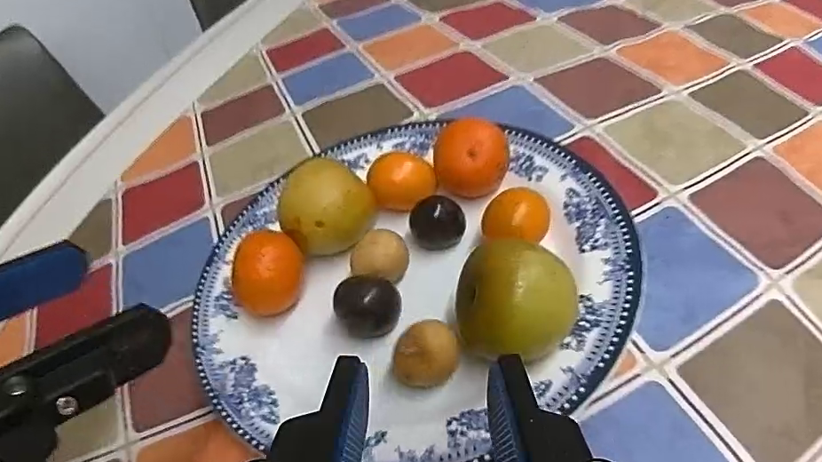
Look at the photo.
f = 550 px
[request] Roughly where is the tangerine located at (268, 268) relative to the camera, in centimetres? Use x right, y down, z forward for the axes and give x, y, z.
[reply] [-7.1, 2.0, 23.9]
